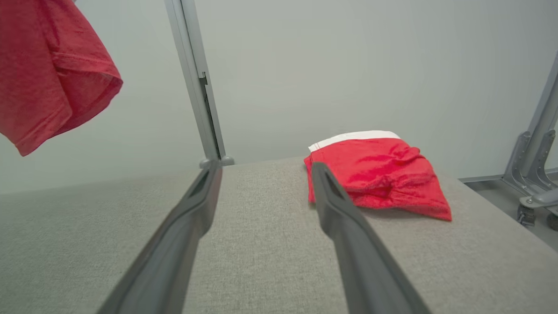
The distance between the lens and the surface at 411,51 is twenty-three inches.
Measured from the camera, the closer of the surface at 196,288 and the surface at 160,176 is the surface at 196,288.
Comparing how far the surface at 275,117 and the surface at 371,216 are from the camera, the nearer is the surface at 371,216.
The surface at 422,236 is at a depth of nine inches.
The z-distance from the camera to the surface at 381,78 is twenty-four inches.
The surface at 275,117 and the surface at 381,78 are twelve inches apart.
